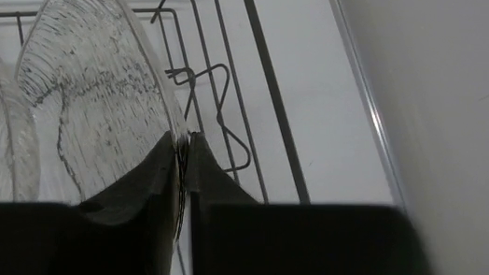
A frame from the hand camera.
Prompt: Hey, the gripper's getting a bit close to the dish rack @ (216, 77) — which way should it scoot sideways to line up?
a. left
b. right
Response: b. right

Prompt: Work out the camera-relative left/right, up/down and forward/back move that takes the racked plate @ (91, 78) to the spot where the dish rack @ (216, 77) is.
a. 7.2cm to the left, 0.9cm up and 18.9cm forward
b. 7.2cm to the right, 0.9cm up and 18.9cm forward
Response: b. 7.2cm to the right, 0.9cm up and 18.9cm forward

